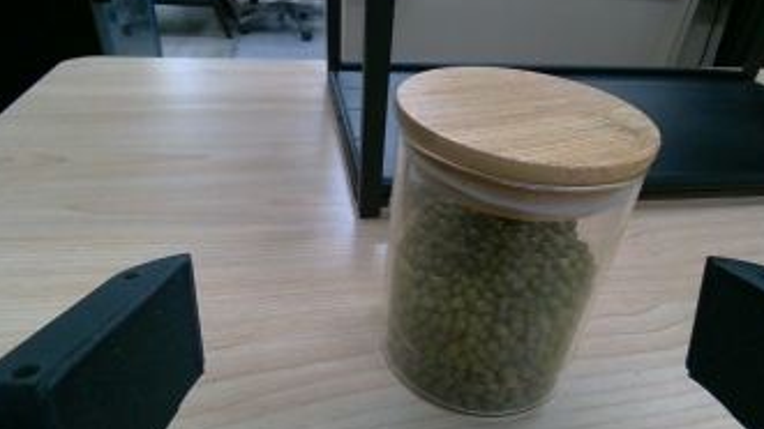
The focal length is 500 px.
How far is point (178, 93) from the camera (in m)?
0.356
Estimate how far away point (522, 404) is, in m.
0.152
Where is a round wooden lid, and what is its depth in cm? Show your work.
Pixel: (527, 128)
Edge pixels: (397, 107), (658, 147)
Span in the image = √((658 − 397)² + (147 − 107)²) = 264 px
True span ≈ 6.2 cm
Distance = focal length × true span ÷ span in the image = 500 × 6.2 ÷ 264 = 11.7 cm
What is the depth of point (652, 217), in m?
0.259
